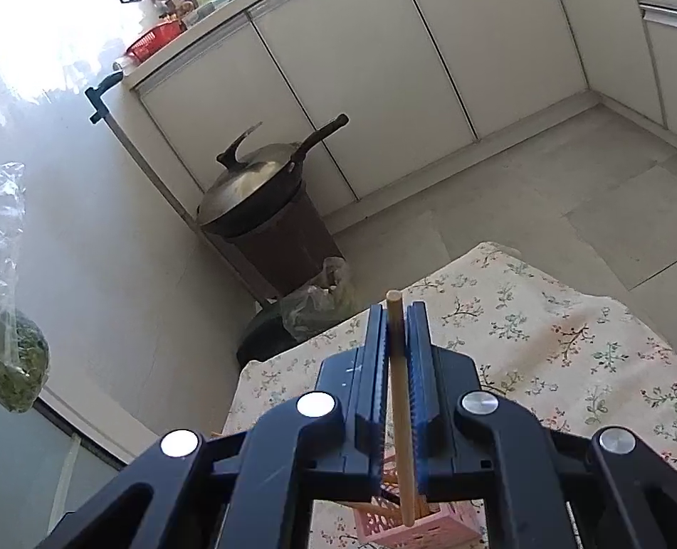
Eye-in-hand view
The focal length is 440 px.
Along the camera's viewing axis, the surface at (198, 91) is 109.4 centimeters out.
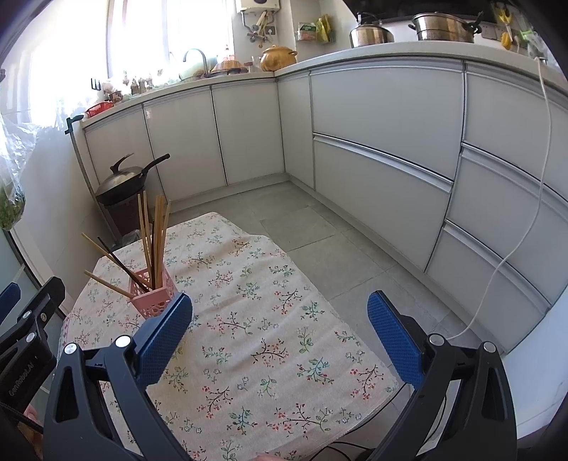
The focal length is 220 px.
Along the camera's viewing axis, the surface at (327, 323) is 33.5 centimeters out.
